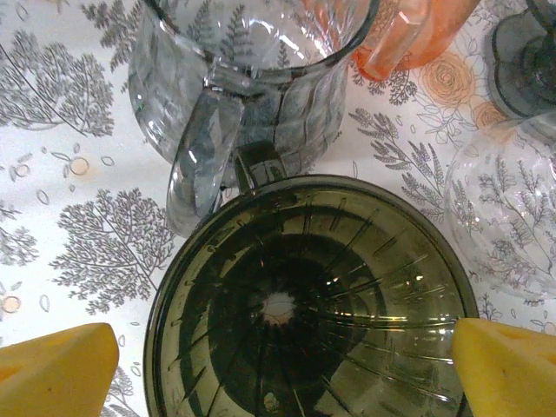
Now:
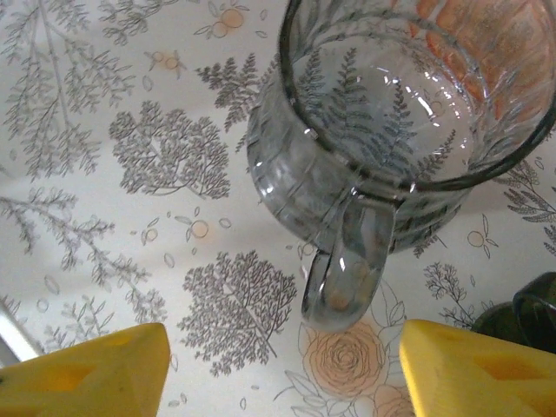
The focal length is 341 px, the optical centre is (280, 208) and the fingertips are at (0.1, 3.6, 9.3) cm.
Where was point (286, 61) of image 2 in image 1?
out of view
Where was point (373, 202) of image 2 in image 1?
[222, 97]
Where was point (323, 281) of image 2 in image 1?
[177, 174]
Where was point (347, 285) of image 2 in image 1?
[196, 176]
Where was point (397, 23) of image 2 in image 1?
out of view
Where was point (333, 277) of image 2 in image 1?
[183, 169]
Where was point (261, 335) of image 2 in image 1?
[143, 272]
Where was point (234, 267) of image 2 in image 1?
[116, 204]
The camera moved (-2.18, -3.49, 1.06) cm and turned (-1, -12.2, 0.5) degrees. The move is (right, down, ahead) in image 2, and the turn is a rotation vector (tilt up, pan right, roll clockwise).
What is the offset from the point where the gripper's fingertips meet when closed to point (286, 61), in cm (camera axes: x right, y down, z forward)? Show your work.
Same point in image 1: out of view, so can't triangulate
Depth by eye ~ 8.9 cm
Right of the camera = (x - centre x) * depth / focal length = (286 - 280) * 8.9 / 341 = 0.2 cm
Down from the camera = (y - centre y) * depth / focal length = (61 - 208) * 8.9 / 341 = -3.8 cm
From the fingertips = (right, down, depth) - fingertips = (0.2, -3.8, 8.9) - (0.1, 3.6, 9.3) = (0.1, -7.4, -0.4) cm
Between the fingers? no
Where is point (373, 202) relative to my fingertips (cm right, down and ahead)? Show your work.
Same point in image 1: (222, 97)
Lens distortion: small
Corrected for the turn = (222, 97) rotated by (1, 12.2, -0.5) degrees = (294, 92)
Parallax in y = 92 - 202 = -110 px
Pixels from centre = 92 - 208 = -116 px
Depth = (focal length * move down - pixels from centre * move ahead) / parallax = (341 * (-3.49) - (-116) * 1.06) / (-110) = (-1190.09 - (-122.96)) / (-110) = -1067.13 / (-110) = 9.7 cm
Right of the camera = (x - centre x) * depth / focal length = (373 - 280) * 9.7 / 341 = 2.6 cm
Down from the camera = (y - centre y) * depth / focal length = (202 - 208) * 9.7 / 341 = -0.2 cm
From the fingertips = (right, down, depth) - fingertips = (2.6, -0.2, 9.7) - (0.1, 3.6, 9.3) = (2.5, -3.8, 0.4) cm
Between the fingers? no
